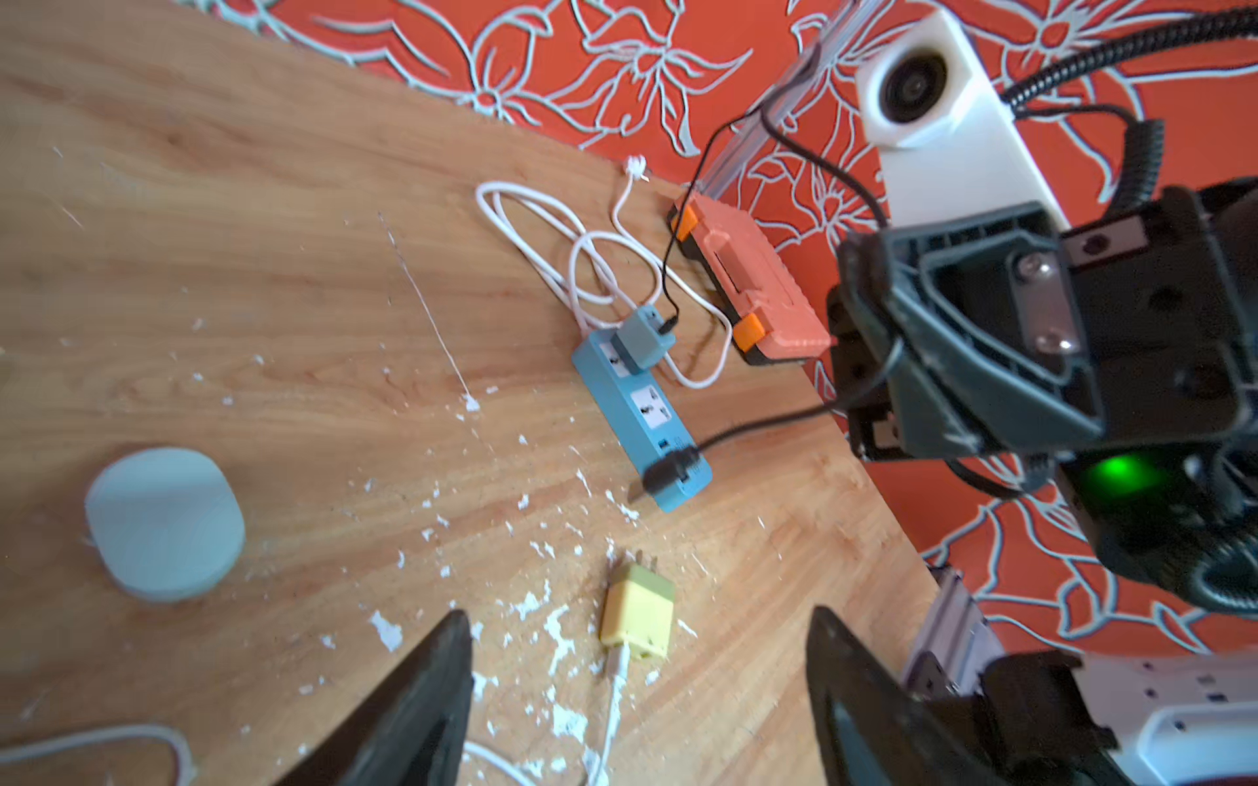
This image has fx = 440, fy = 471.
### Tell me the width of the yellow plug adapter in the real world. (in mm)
about 45 millimeters

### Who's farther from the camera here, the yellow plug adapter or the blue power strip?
the blue power strip

